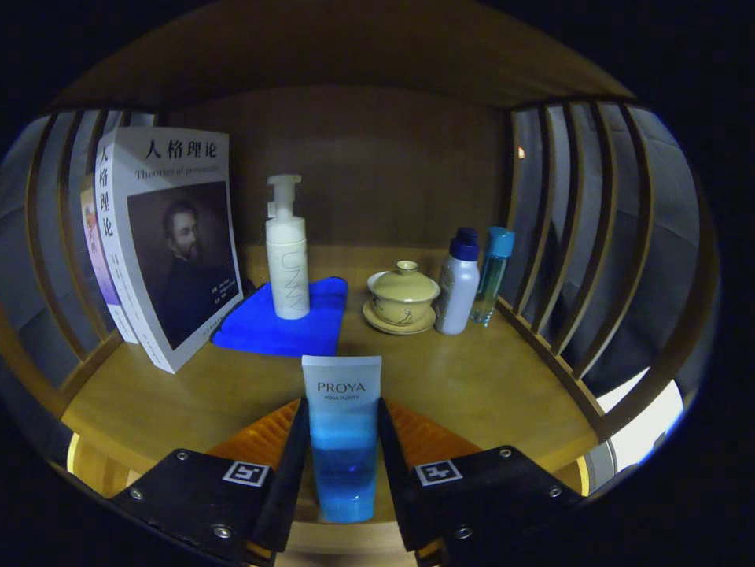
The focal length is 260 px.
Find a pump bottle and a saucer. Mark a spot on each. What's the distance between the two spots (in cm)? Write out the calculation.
Pump bottle: pixel (287, 256), depth ≈ 26.1 cm
Saucer: pixel (396, 330), depth ≈ 27.6 cm
Offset across the image ≈ 14.8 cm
Depth offset = 27.6 − 26.1 = 1.5 cm
Straight-line distance = √(offset across the image² + depth offset²) = √(14.8² + 1.5²) = 14.9 cm
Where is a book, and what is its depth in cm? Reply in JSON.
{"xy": [171, 236], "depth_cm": 19.6}
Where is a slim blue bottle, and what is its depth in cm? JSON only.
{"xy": [490, 276], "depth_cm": 28.4}
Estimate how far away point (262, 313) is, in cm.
29.0
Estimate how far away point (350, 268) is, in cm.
38.9
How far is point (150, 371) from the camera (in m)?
0.21
